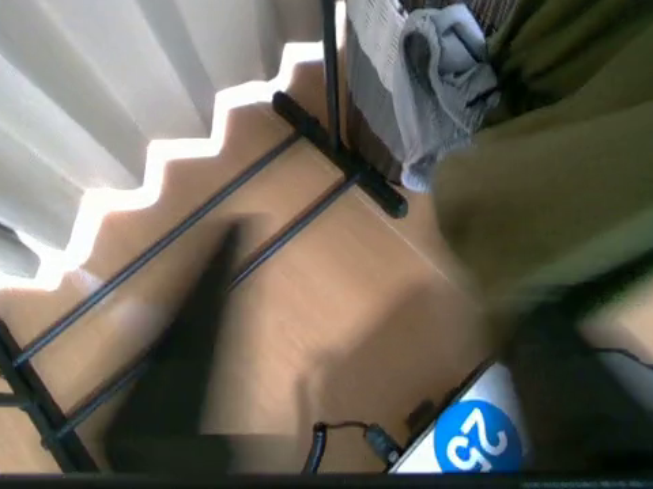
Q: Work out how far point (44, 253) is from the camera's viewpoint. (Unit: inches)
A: It's 33.5in away.
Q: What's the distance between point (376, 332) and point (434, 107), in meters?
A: Close to 0.479m.
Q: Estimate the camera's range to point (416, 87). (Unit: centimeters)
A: That's 41.5cm.
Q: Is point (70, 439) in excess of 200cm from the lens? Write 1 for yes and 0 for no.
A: 0
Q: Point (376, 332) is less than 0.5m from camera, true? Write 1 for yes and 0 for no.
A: 0
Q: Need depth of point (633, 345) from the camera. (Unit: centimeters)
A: That's 78.2cm.
